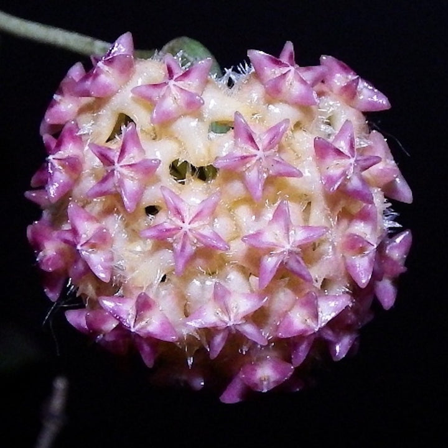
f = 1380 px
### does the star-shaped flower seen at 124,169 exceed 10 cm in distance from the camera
yes

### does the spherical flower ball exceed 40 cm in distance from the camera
no

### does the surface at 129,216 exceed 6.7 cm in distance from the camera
yes

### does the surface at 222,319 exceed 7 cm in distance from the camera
yes

